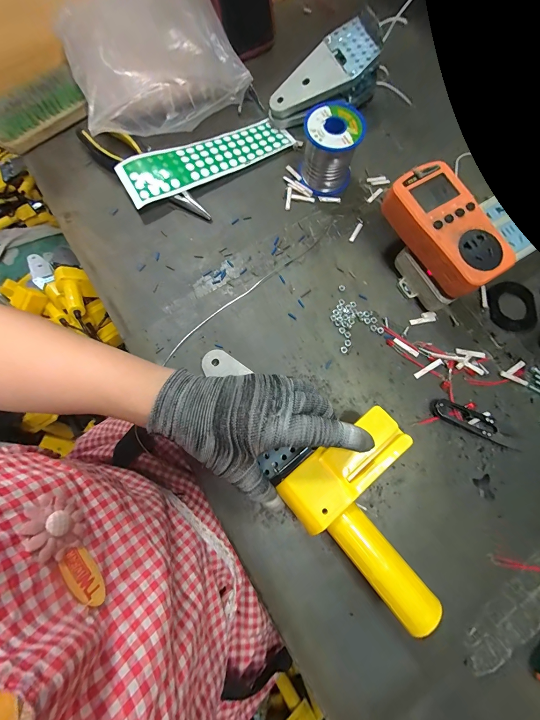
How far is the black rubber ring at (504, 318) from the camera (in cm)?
33.3
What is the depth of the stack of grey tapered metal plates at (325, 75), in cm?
38.4
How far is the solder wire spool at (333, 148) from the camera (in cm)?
34.5
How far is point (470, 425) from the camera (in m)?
0.290
